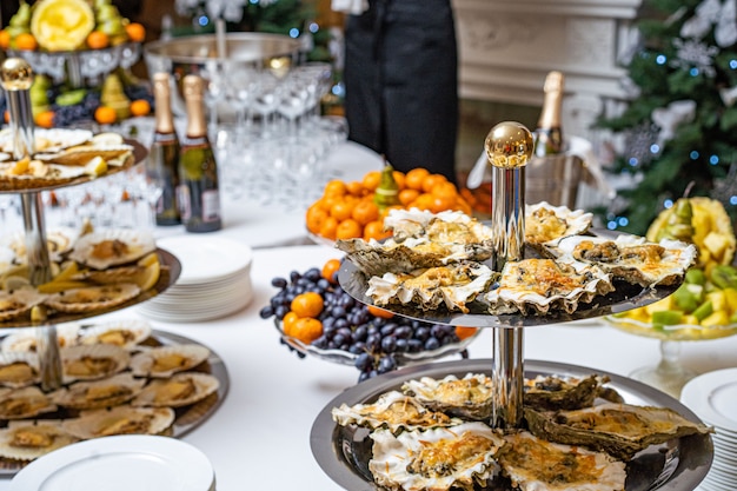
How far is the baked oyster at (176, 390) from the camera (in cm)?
154.4
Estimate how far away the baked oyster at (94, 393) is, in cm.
154.9
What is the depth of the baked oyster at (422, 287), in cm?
99.8
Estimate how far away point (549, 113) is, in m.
2.488
